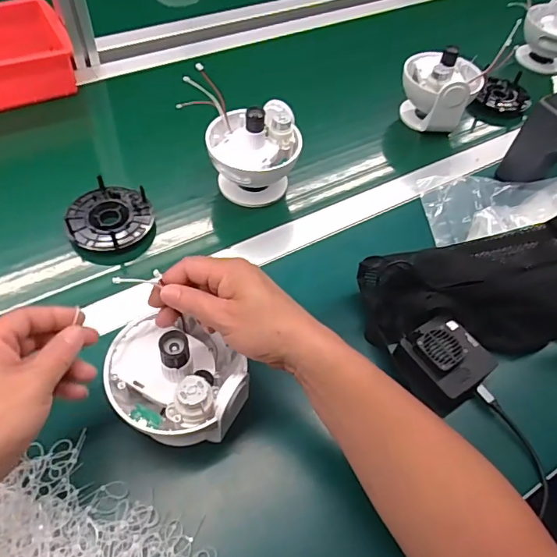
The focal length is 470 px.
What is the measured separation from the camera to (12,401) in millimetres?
301

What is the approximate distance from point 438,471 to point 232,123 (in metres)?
0.469

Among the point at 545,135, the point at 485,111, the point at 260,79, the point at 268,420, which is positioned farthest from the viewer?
the point at 260,79

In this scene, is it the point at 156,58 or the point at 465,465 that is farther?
the point at 156,58

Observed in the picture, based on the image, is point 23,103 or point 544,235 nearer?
point 544,235

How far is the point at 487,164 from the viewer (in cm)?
66.1

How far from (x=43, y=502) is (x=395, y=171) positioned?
0.645 meters

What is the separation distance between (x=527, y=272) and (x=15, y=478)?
1.699 feet

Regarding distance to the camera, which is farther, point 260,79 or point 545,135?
point 260,79

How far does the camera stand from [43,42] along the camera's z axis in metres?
0.772

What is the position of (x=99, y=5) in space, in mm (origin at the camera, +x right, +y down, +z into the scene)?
(-402, -612, 1064)

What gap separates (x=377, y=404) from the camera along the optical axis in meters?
0.349

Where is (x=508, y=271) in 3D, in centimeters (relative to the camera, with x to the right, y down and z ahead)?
(24.0, -0.8, 49.4)

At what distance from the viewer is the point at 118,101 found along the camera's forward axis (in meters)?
0.823

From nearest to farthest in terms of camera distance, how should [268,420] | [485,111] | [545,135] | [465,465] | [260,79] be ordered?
1. [465,465]
2. [268,420]
3. [545,135]
4. [485,111]
5. [260,79]

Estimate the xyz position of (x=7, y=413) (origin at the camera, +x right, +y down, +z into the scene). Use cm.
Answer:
(-17.0, 8.4, 29.7)

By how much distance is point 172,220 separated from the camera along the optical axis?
0.992m

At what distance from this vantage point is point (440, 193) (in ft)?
2.039

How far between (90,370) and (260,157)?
326 mm

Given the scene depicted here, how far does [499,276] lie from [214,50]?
665 mm

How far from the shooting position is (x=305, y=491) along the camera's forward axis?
1.433 ft

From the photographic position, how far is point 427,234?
0.598m

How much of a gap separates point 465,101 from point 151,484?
2.030 feet
